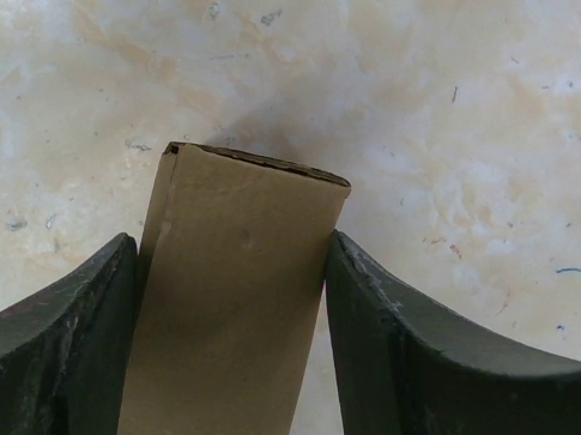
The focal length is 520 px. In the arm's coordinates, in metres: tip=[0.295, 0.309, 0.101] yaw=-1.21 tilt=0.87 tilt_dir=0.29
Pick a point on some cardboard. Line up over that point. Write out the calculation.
Cardboard: at (242, 215)
Where the gripper would land: (234, 244)
Offset right in the picture ≈ 0.001 m
Offset up in the picture ≈ 0.009 m
Picture right, in the arm's axes = (cos(yaw), sin(yaw)) = (cos(-1.21), sin(-1.21)) = (0.353, -0.936)
Picture up, in the arm's axes = (-sin(yaw), cos(yaw)) = (0.936, 0.353)
Move = offset right · picture right + offset up · picture up = 0.001 · (0.353, -0.936) + 0.009 · (0.936, 0.353) = (0.009, 0.002) m
New position = tip + move = (0.295, 0.309) + (0.009, 0.002) = (0.304, 0.311) m
Length of the move = √(0.009² + 0.002²) = 0.009 m
Lined up before the move (within 0.02 m)? 0.009 < 0.02, so yes
